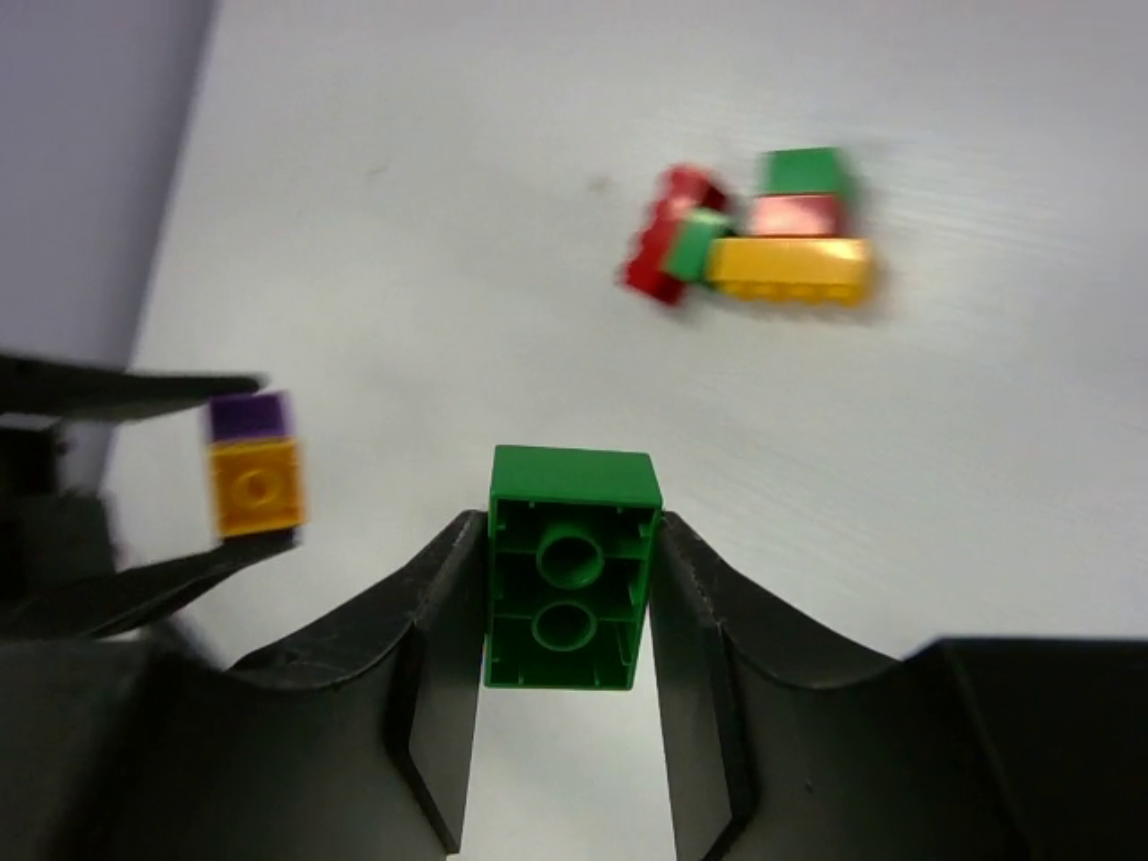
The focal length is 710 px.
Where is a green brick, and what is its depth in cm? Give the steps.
Location: (576, 512)
Edges: (569, 687), (577, 450)
Apparent size = √((577 − 569)² + (687 − 450)²) = 237 px
True size ≈ 4.8 cm
Depth = focal length × true size / apparent size = 710 × 4.8 / 237 = 14.4 cm
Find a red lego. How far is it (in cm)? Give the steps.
Location: (687, 187)
Edges: (644, 292), (704, 171)
Apparent size = √((704 − 644)² + (292 − 171)²) = 135 px
True size ≈ 6.1 cm
Depth = focal length × true size / apparent size = 710 × 6.1 / 135 = 32.1 cm
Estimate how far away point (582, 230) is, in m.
0.397
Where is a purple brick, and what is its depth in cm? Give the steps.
Location: (237, 417)
Edges: (208, 420), (286, 414)
Apparent size = √((286 − 208)² + (420 − 414)²) = 78 px
True size ≈ 2.9 cm
Depth = focal length × true size / apparent size = 710 × 2.9 / 78 = 26.4 cm
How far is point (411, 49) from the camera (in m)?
0.486
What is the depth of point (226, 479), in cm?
25.4
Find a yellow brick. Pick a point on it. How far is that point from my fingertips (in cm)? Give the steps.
Where the fingertips would meet: at (567, 526), depth ≈ 14.9 cm
Yellow brick: at (257, 479), depth ≈ 25.9 cm
Ahead = object depth − fingertip depth = 25.9 − 14.9 = 11.0 cm
Right of the fingertips ≈ -11.4 cm
Down from the fingertips ≈ -0.2 cm
Distance = √(ahead² + right² + down²) = √(11.0² + (-11.4)² + (-0.2)²) = 15.8 cm
